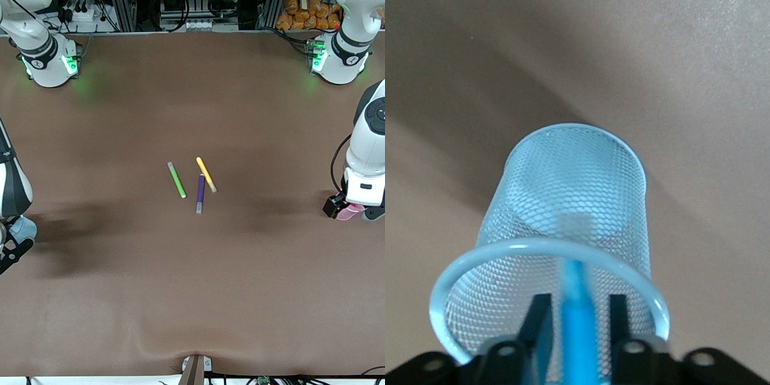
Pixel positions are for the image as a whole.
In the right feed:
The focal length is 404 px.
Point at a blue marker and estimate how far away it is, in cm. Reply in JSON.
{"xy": [576, 344], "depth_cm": 13.9}
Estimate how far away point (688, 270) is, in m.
0.26
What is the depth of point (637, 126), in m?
0.21
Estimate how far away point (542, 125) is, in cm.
20.7
